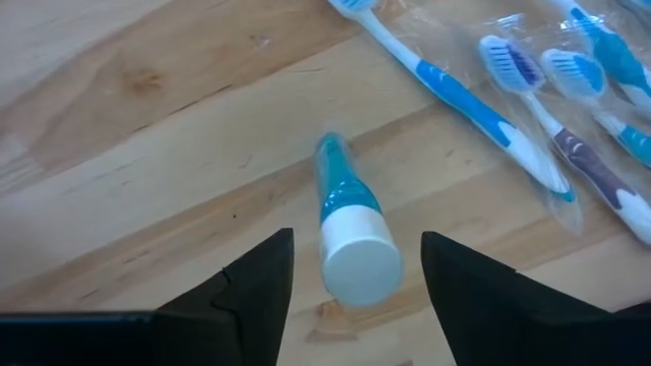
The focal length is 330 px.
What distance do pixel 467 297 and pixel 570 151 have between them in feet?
0.46

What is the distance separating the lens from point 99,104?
0.15 meters

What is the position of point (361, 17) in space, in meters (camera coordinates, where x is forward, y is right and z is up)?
(0.141, 0.014, 0.072)

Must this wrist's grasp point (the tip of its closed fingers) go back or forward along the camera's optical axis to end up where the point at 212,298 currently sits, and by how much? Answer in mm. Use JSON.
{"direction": "back", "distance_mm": 47}

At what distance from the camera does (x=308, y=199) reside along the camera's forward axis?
0.18 meters

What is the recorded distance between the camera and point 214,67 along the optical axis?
148 millimetres

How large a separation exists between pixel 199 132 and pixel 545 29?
0.16 m

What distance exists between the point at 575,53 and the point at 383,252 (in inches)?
5.11

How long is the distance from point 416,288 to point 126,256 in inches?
6.78

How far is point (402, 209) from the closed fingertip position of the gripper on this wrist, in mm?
81

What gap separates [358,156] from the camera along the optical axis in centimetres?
16.9

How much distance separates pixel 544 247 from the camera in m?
0.20

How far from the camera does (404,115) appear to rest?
16.2cm

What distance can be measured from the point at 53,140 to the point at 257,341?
154mm

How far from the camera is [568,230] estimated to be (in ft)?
0.65

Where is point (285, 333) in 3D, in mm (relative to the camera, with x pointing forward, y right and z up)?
(215, -28, -97)

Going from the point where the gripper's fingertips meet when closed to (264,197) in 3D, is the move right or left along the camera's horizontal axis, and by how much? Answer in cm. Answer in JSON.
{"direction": "left", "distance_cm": 4.4}

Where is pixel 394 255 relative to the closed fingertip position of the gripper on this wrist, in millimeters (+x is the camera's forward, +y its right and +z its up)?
(-22, 8, 1)

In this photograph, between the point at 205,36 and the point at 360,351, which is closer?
the point at 205,36

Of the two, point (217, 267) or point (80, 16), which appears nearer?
point (80, 16)

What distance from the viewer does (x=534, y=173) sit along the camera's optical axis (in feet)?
0.56

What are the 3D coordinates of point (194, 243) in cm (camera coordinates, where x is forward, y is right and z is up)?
(18.3, -7.4, -3.2)

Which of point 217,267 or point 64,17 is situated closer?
point 64,17

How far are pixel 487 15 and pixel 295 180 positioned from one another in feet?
0.38

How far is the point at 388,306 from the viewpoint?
21.1cm
